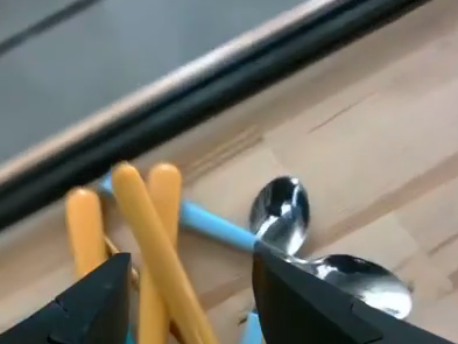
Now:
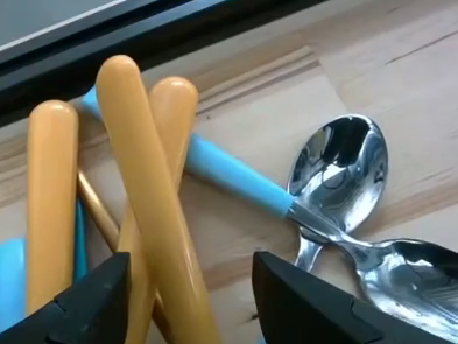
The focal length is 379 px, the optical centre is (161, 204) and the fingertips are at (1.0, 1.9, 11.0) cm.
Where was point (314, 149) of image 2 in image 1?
[261, 203]
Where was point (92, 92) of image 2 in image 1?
[108, 180]
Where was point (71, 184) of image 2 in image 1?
[102, 247]
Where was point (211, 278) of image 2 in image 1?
[206, 300]
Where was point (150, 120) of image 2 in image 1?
[149, 202]
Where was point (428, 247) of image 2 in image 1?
[346, 259]
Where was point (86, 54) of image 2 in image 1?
[104, 151]
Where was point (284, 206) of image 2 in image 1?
[251, 243]
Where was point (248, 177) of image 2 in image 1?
[222, 226]
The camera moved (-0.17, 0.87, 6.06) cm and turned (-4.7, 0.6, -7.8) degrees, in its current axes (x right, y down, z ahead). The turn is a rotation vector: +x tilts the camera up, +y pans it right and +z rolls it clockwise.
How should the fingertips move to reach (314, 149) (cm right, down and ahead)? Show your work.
Match in image 1: (261, 203)
Lens distortion: small
With the camera's turn undone = (261, 203) rotated by (4.7, -0.6, 7.8) degrees = (258, 185)
Shift in x = 258 - 314 = -56 px
Pixels from centre = 258 - 161 = 97 px
Depth = (focal length * move right - pixels from centre * move ahead) / shift = (379 * (-0.17) - 97 * 6.06) / (-56) = (-64.43 - 587.82) / (-56) = -652.25 / (-56) = 11.6 cm
Right of the camera = (x - centre x) * depth / focal length = (314 - 161) * 11.6 / 379 = 4.7 cm
Down from the camera = (y - centre y) * depth / focal length = (149 - 204) * 11.6 / 379 = -1.7 cm
Offset = (right, down, depth) - fingertips = (4.7, -1.7, 11.6) - (1.0, 1.9, 11.0) = (3.7, -3.6, 0.6) cm
Between the fingers? no
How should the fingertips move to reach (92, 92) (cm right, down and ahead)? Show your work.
Match in image 1: (108, 180)
Lens distortion: small
With the camera's turn undone = (108, 180) rotated by (4.7, -0.6, 7.8) degrees = (109, 141)
Shift in y = 141 - 92 = 49 px
Pixels from centre = 141 - 204 = -63 px
Depth = (focal length * move down - pixels from centre * move ahead) / shift = (379 * 0.87 - (-63) * 6.06) / 49 = (329.73 - (-381.78)) / 49 = 711.51 / 49 = 14.5 cm
Right of the camera = (x - centre x) * depth / focal length = (92 - 161) * 14.5 / 379 = -2.6 cm
Down from the camera = (y - centre y) * depth / focal length = (92 - 204) * 14.5 / 379 = -4.3 cm
Offset = (right, down, depth) - fingertips = (-2.6, -4.3, 14.5) - (1.0, 1.9, 11.0) = (-3.6, -6.2, 3.5) cm
Between the fingers? no
